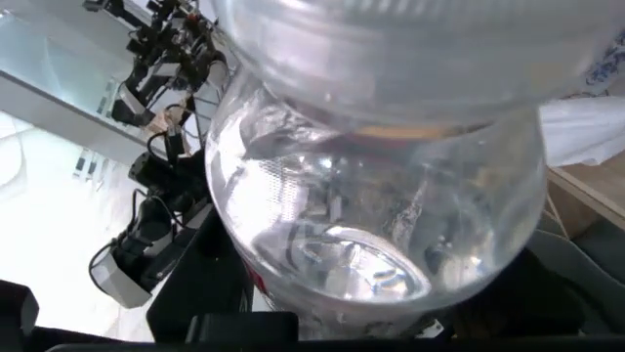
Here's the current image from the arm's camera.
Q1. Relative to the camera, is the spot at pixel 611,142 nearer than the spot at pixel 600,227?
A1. Yes

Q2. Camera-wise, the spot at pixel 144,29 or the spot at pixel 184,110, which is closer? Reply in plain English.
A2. The nearer to the camera, of the spot at pixel 144,29 and the spot at pixel 184,110, is the spot at pixel 144,29.

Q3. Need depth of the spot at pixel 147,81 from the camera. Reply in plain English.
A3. The camera is separated from the spot at pixel 147,81 by 1.71 metres.

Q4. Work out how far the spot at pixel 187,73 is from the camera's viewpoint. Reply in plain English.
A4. The distance from the camera to the spot at pixel 187,73 is 1.82 metres.

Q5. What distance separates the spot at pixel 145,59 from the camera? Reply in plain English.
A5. The depth at the spot at pixel 145,59 is 1.67 metres.

